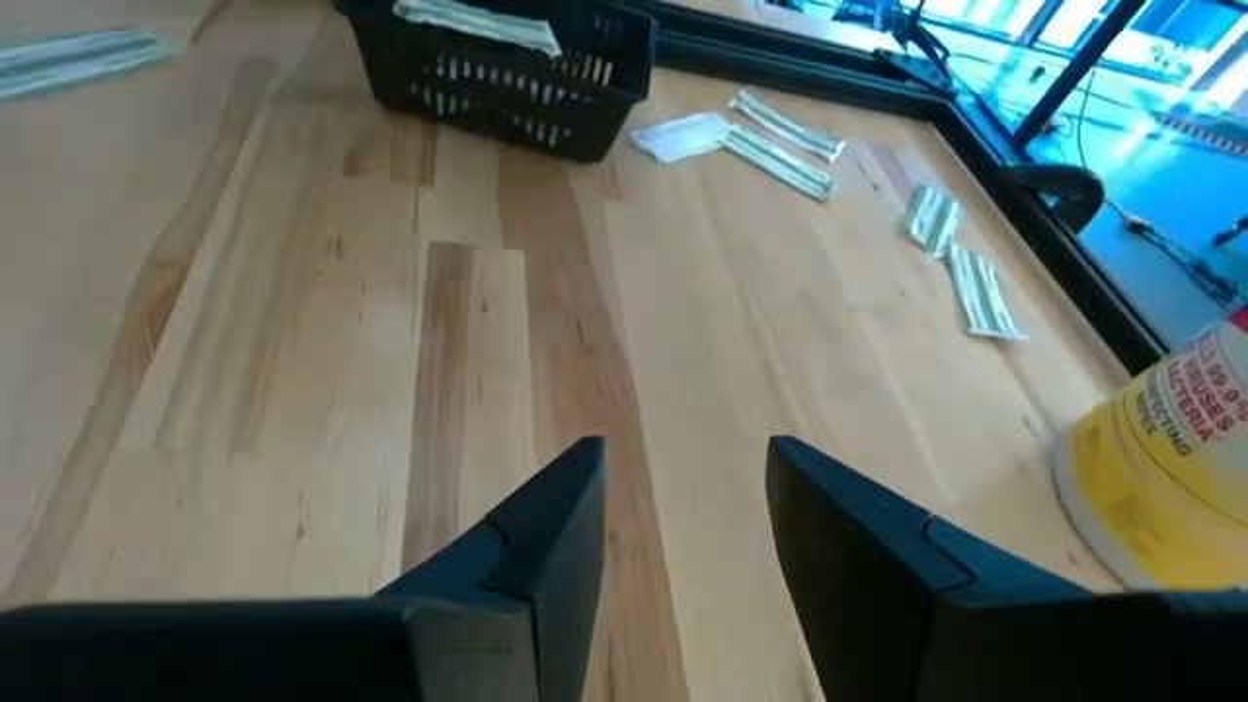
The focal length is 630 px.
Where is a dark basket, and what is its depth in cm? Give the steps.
Pixel: (488, 86)
Edges: (368, 77), (647, 86)
Span in the image = sqrt((647 - 368)**2 + (86 - 77)**2) = 279 px
Real span ~ 14.8 cm
Depth = focal length * real span / span in the image = 630 * 14.8 / 279 = 33.4 cm
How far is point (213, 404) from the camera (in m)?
0.21
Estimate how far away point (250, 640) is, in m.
0.04
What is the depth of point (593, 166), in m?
0.37
